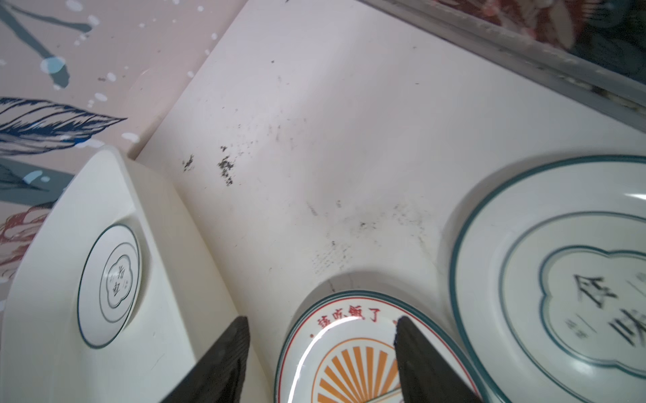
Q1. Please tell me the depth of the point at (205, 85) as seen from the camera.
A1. 40.6 centimeters

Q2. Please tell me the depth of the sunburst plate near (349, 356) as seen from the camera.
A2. 20.4 centimeters

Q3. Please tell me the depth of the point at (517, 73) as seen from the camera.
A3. 20.1 centimeters

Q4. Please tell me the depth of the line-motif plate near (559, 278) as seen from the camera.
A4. 16.2 centimeters

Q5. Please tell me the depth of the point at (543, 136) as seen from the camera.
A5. 18.3 centimeters

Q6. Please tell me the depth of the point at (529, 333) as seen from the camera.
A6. 16.2 centimeters

